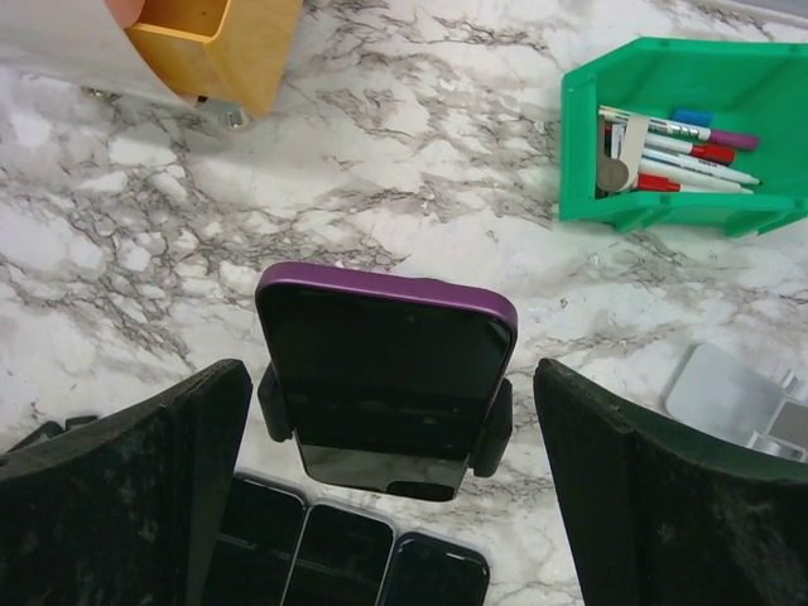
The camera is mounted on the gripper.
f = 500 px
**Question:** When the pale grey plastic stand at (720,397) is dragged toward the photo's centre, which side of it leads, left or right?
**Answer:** left

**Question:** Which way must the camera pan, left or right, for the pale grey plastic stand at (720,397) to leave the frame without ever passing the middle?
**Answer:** left

